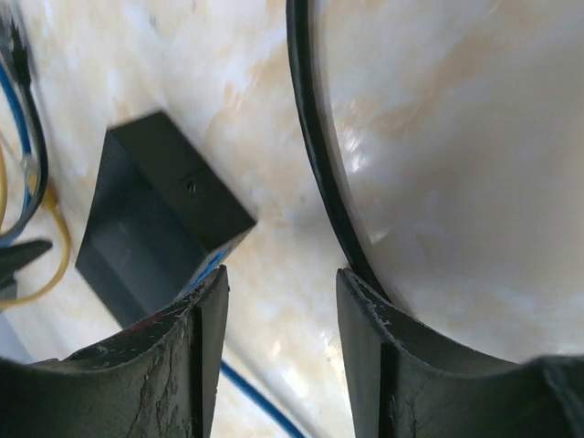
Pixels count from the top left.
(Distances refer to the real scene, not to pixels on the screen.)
**Measure the straight-line distance from pixel (372, 225) to pixel (315, 126).**
38 millimetres

**Measure the straight-line distance from pixel (195, 78) to pixel (124, 350).**
113 millimetres

**Measure the straight-line distance from pixel (481, 270) to pixel (372, 175).**
43 millimetres

**depth check: pixel (307, 81) beyond pixel (195, 78)? Return a boolean.**
False

